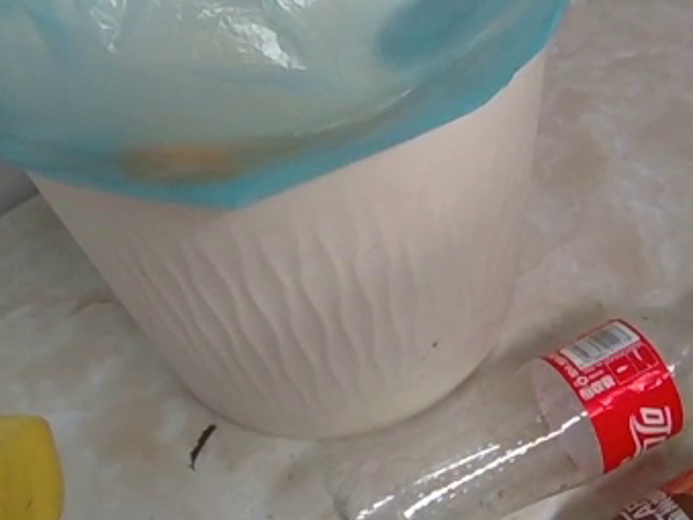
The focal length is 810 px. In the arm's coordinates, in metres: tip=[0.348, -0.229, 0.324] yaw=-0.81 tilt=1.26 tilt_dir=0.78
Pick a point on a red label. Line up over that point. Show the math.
Red label: at (626, 387)
Where the gripper would land: below the image
Offset right in the image ≈ 0.083 m
Offset up in the image ≈ 0.151 m
Image right, in the arm's axes = (cos(yaw), sin(yaw)) = (cos(-0.81), sin(-0.81)) = (0.689, -0.724)
Image up, in the arm's axes = (-sin(yaw), cos(yaw)) = (0.724, 0.689)
Move = offset right * image right + offset up * image up = 0.083 * (0.689, -0.724) + 0.151 * (0.724, 0.689) = (0.167, 0.044) m
New position = tip + move = (0.348, -0.229) + (0.167, 0.044) = (0.515, -0.185) m
Distance to move = sqrt(0.167^2 + 0.044^2) = 0.173 m
Already lined up (within 0.02 m)? 0.173 >= 0.02, so no
